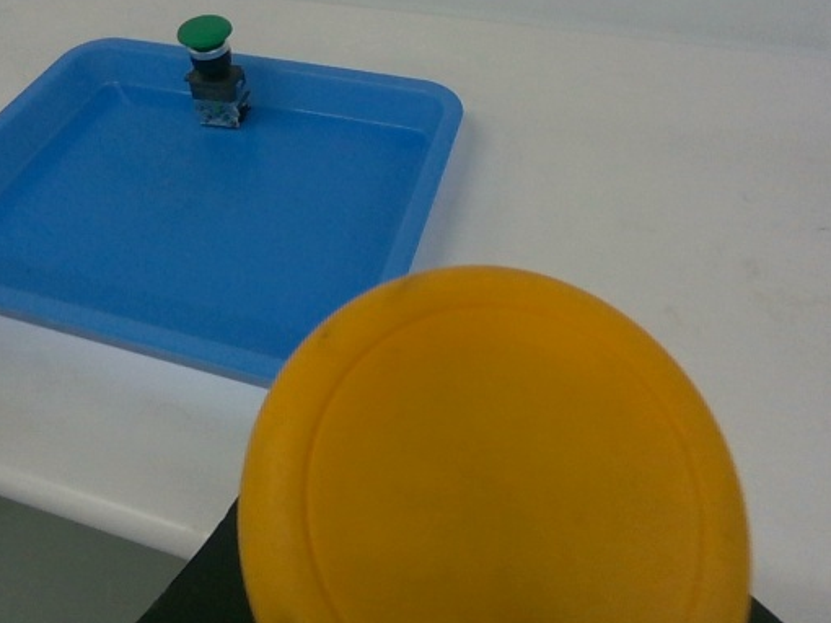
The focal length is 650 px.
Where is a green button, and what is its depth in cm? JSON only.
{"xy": [204, 31], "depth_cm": 44.7}
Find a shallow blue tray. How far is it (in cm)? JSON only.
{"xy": [103, 217], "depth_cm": 44.0}
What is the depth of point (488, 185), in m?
0.45
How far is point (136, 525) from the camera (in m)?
0.31
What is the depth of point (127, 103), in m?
0.53
